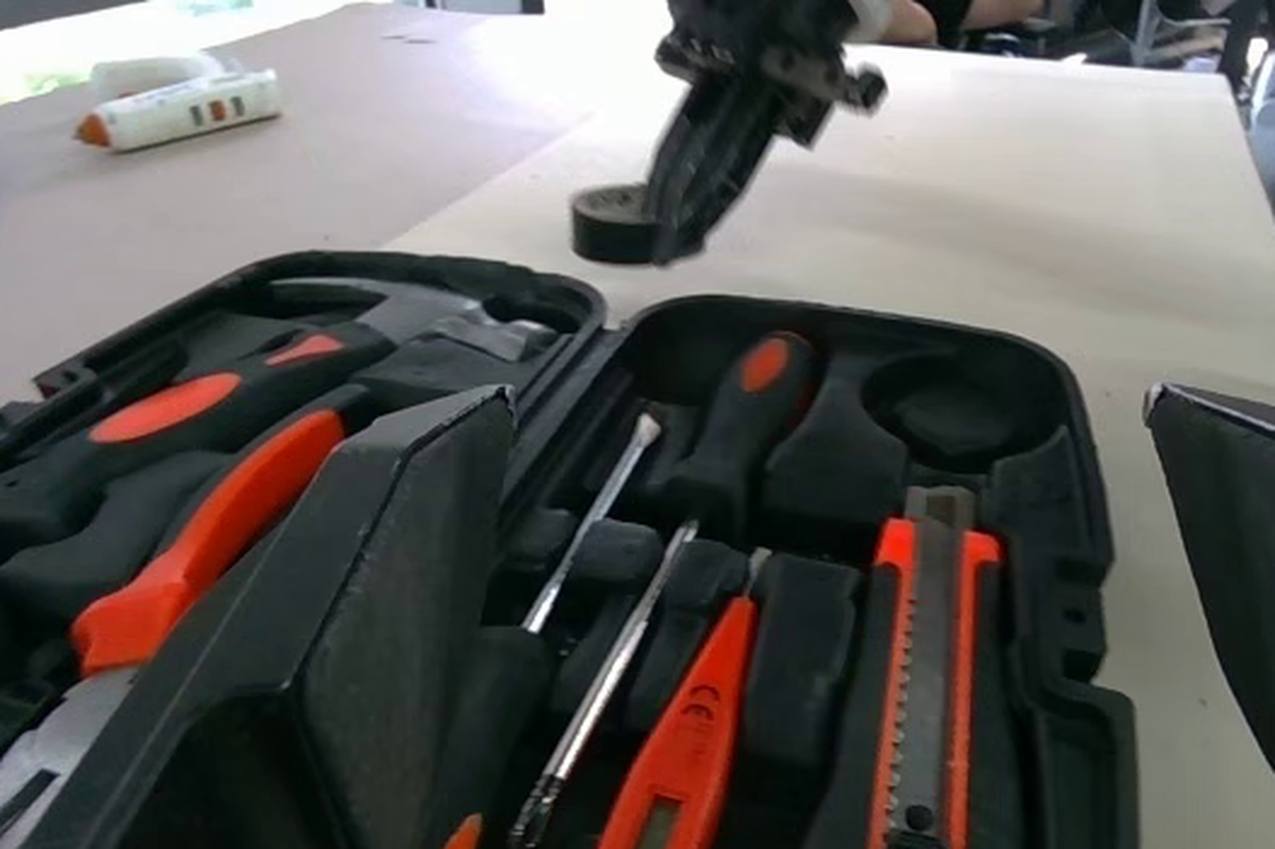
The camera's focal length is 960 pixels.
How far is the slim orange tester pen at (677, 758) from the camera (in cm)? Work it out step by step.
Actual span ≈ 1.7 cm
Opposite edges: (645, 745), (729, 780)
Span in pixels = sqrt((729 - 645)^2 + (780 - 745)^2) = 91 px
Distance from the camera = focal length * actual span / span in pixels = 960 * 1.7 / 91 = 17.9 cm
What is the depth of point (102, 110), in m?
0.528
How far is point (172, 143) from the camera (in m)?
0.549
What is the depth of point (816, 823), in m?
0.167
